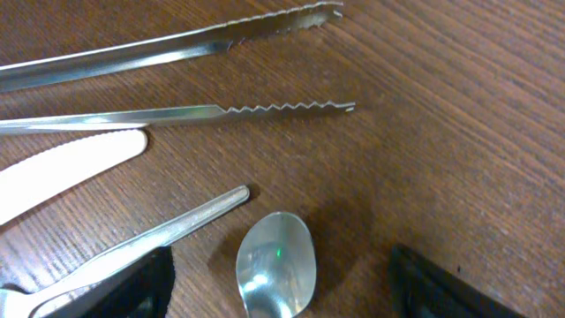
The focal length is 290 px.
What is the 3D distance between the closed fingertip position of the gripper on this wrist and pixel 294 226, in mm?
14

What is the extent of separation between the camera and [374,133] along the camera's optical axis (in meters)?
0.112

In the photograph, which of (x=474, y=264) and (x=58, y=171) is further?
(x=58, y=171)

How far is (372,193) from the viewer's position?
4.25 inches

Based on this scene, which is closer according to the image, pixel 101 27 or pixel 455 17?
pixel 455 17

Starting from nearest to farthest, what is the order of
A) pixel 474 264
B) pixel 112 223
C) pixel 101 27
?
pixel 474 264 → pixel 112 223 → pixel 101 27

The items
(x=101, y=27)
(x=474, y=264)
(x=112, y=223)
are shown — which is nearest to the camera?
(x=474, y=264)

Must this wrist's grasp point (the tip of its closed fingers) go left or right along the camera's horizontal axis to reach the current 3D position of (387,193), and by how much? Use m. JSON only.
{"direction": "right", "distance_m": 0.040}

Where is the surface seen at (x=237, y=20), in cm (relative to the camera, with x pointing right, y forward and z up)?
(-2.0, 12.5, 6.1)

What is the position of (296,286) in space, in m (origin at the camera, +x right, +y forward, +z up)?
(0.004, 0.089, -0.039)

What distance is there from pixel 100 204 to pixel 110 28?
3.40 inches

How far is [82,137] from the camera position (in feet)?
0.415

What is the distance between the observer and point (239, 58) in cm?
12.5

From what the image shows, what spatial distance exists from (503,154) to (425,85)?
37 mm

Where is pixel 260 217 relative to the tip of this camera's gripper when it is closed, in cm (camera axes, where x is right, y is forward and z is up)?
(-0.8, 1.6, 1.1)

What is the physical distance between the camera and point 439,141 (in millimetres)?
107

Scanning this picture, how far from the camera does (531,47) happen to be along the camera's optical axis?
4.29 inches

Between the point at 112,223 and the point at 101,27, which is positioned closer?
the point at 112,223

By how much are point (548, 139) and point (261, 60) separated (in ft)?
0.369

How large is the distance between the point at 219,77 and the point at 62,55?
0.085m

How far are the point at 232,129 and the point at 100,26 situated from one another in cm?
9.1

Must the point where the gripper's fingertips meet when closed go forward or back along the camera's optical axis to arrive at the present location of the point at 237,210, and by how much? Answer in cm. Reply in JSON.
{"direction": "forward", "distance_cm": 1.8}

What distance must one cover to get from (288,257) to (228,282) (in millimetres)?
34

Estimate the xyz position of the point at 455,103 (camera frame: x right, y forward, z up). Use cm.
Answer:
(6.6, 10.9, 2.1)

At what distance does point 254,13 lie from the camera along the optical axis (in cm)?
13.0

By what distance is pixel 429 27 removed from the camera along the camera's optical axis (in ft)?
0.382

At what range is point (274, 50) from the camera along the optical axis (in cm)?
12.3
